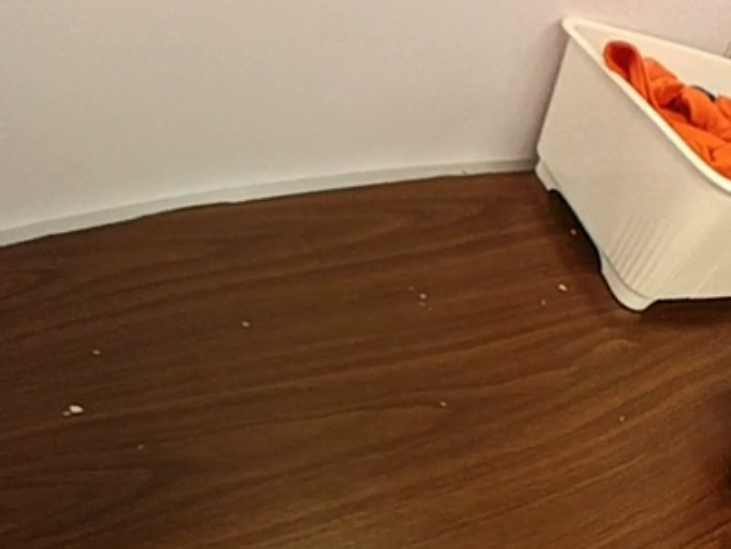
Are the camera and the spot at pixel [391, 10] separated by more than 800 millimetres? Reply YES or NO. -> NO.
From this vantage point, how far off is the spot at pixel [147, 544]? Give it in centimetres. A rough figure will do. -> 32 centimetres.
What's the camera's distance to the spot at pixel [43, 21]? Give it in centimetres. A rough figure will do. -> 38 centimetres.
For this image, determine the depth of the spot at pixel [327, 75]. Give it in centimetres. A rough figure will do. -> 52 centimetres.
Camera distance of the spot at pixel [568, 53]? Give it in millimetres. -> 550 millimetres.
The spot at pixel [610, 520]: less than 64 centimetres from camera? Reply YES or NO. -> YES.
